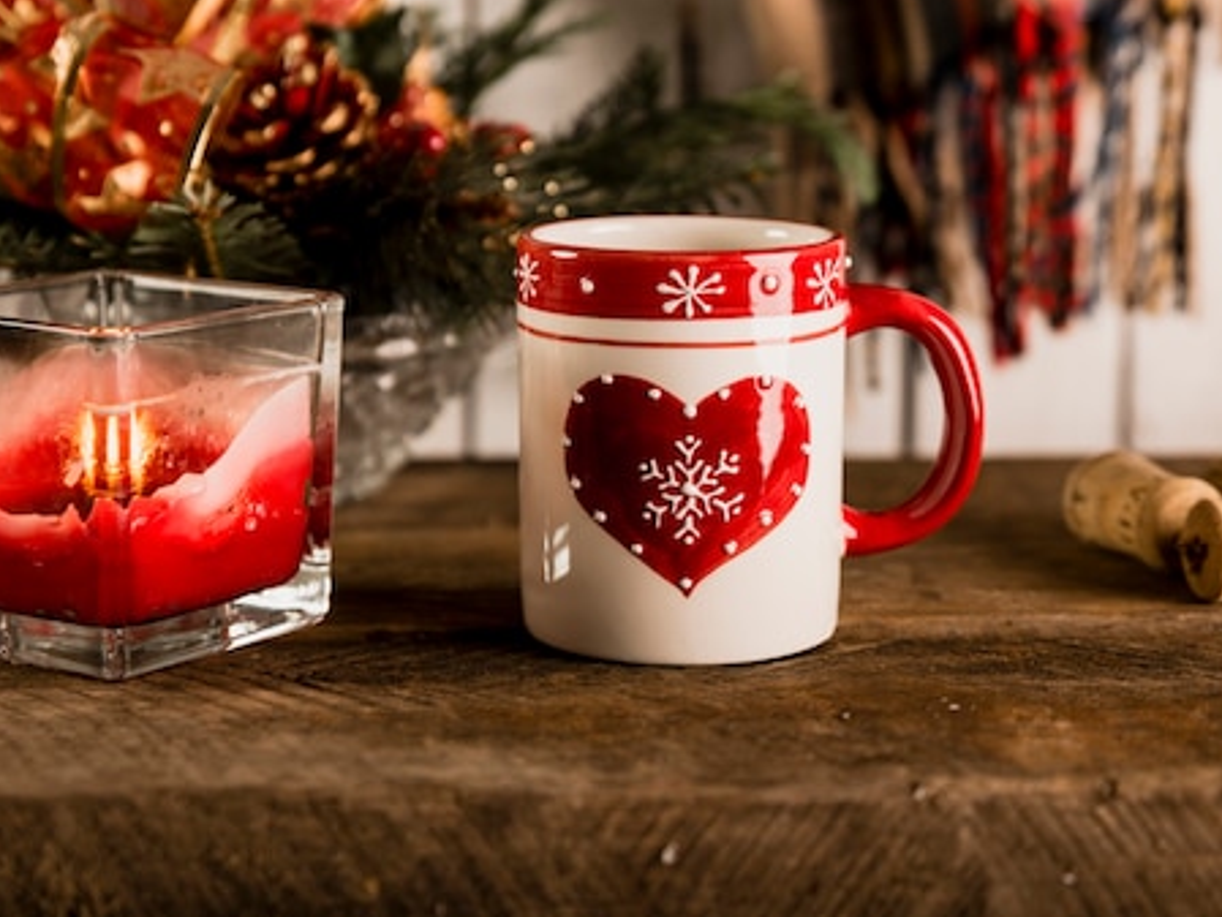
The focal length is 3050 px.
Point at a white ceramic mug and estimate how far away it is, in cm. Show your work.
Position in the image: (706, 434)
Endpoints: (668, 662), (744, 221)
Size in the image = √((744 - 668)² + (662 - 221)²) = 448 px
Actual size ≈ 10.3 cm
Depth = focal length · actual size / size in the image = 3050 · 10.3 / 448 = 70.1 cm
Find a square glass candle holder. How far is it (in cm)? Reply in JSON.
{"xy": [107, 463], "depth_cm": 68.3}
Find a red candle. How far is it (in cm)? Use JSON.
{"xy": [123, 493], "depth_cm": 68.3}
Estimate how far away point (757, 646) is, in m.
0.703
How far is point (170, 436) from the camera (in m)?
0.689
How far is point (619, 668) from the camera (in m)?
0.702
